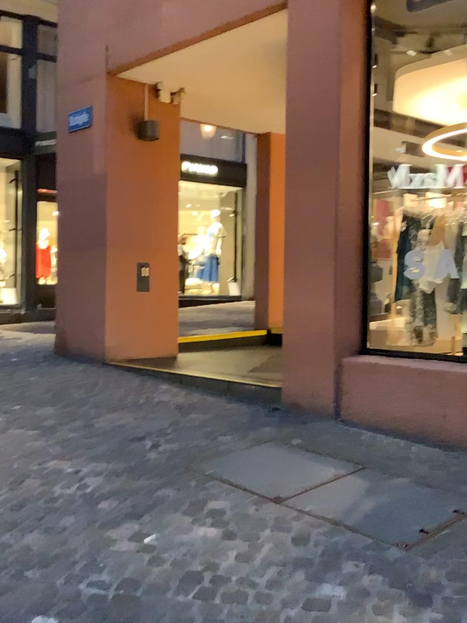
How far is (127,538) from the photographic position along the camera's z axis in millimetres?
2987

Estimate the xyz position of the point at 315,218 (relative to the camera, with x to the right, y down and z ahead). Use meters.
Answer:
(0.57, -0.65, 4.86)

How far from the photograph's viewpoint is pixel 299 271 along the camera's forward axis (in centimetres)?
493

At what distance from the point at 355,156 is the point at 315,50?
33.1 inches

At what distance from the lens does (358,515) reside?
3200 millimetres

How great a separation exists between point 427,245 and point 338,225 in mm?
648

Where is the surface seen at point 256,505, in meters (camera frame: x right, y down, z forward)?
(0.11, 0.92, 3.34)

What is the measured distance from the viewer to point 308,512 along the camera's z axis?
3250 mm

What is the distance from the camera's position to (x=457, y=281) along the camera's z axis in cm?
476

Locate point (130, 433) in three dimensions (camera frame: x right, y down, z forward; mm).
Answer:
(-659, 780, 4511)

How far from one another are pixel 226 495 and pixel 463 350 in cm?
222

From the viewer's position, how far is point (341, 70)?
4.77 m

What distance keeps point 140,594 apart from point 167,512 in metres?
0.75

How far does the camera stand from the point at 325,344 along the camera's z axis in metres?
4.87

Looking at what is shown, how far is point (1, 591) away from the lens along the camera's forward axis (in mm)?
2566

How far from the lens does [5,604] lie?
2472mm
